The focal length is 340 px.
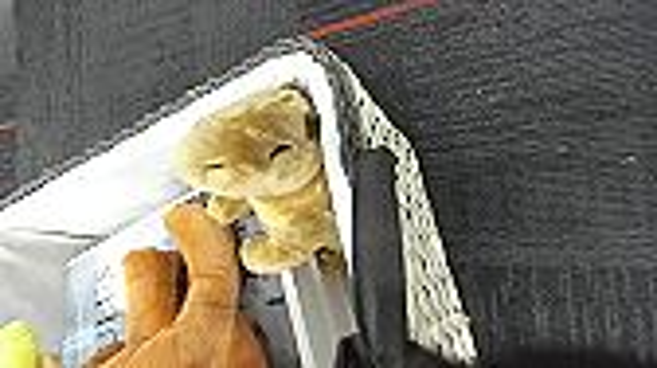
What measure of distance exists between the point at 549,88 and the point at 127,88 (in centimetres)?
53.5

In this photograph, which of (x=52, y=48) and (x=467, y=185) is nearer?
(x=467, y=185)

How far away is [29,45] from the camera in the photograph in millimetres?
632

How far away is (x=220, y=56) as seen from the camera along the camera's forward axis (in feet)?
1.416

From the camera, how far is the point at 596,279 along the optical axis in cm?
26.3

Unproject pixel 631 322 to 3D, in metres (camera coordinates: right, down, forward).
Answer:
(0.234, 0.102, 0.253)

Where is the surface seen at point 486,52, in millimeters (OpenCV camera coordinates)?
(148, -118, 300)

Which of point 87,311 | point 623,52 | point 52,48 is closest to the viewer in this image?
point 623,52

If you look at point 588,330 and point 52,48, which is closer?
point 588,330

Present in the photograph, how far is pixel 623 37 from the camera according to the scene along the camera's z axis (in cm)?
25.8

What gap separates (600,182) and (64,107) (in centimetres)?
73.8

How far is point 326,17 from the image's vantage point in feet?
1.202

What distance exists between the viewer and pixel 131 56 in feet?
1.664

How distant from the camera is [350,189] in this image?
0.557ft

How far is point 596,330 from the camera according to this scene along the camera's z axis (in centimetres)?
26.2

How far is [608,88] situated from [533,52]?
61 mm

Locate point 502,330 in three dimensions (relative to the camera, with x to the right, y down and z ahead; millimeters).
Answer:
(157, 123, 291)

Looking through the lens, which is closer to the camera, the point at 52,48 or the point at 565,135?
the point at 565,135

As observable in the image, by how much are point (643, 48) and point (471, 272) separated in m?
0.214

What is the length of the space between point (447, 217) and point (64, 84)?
64.7 cm

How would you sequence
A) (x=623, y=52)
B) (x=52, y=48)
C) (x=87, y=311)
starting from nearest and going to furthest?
(x=623, y=52) < (x=87, y=311) < (x=52, y=48)

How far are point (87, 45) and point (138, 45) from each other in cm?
12.5

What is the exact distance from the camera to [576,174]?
27.0 cm
